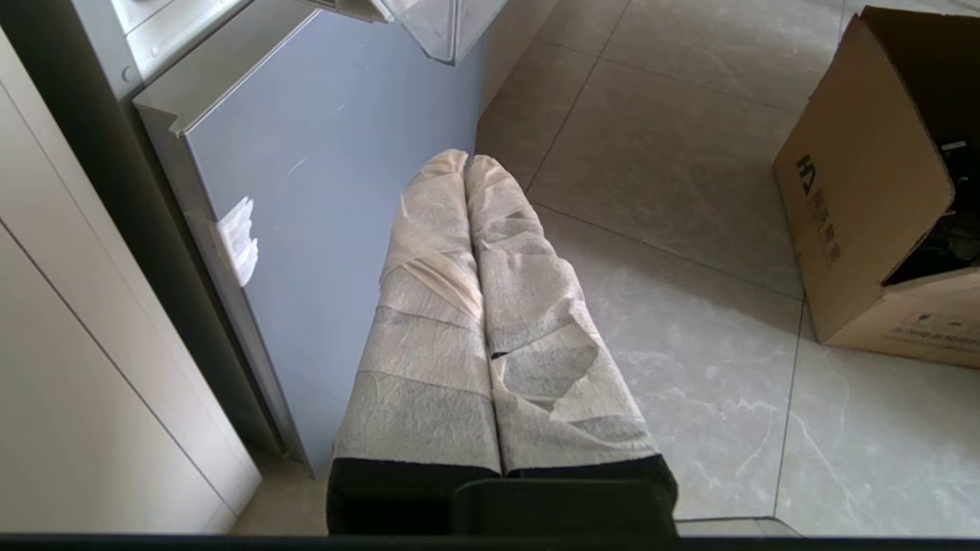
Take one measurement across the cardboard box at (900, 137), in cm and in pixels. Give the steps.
Actual size ≈ 66.4 cm
Endpoints: (900, 11), (900, 355)
Size in the image = 355 - 11 = 344 px
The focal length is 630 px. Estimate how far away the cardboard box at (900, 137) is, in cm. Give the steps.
Distance from the camera = focal length × actual size / size in the image = 630 × 66.4 / 344 = 121.6 cm
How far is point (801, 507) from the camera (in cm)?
102.9
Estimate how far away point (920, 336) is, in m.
1.112
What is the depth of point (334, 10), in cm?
39.8
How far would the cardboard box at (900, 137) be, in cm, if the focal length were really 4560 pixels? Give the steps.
Distance from the camera = focal length × actual size / size in the image = 4560 × 66.4 / 344 = 880.2 cm
